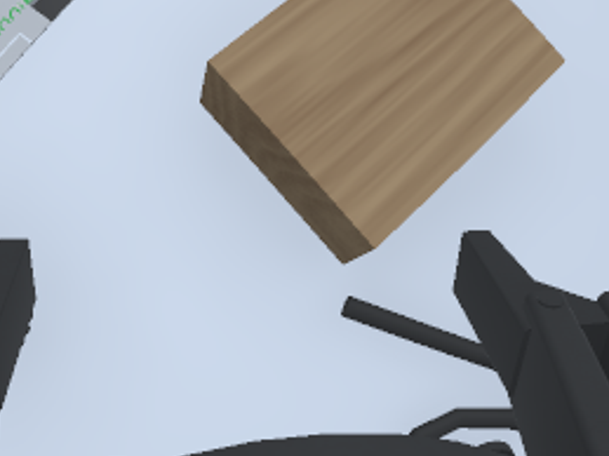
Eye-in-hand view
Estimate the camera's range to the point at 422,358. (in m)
0.198 meters

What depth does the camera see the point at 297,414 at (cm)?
18.9 centimeters

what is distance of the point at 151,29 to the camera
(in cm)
19.9 centimeters

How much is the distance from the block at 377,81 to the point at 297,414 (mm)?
84 millimeters

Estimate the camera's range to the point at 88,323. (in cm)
18.3 centimeters

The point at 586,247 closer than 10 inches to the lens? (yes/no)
yes

